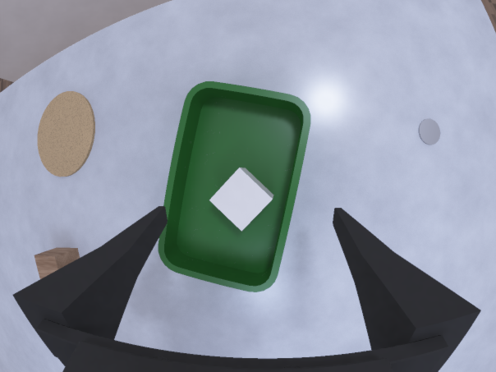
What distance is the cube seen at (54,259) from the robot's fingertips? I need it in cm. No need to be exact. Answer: approx. 22 centimeters
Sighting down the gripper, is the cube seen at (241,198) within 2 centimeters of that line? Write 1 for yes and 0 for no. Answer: 1
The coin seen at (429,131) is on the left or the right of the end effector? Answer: right
